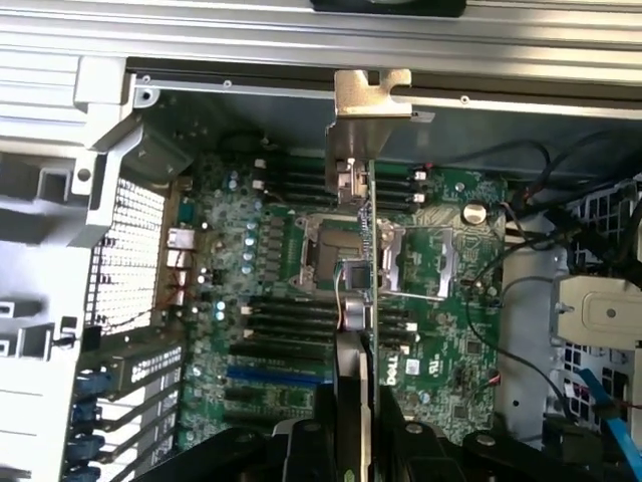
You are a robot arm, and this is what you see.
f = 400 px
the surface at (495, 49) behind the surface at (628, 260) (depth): 120 millimetres
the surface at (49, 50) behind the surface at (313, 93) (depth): 200 millimetres
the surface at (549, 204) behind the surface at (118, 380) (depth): 106 millimetres
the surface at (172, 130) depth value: 285 millimetres
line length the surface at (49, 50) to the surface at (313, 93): 376 millimetres
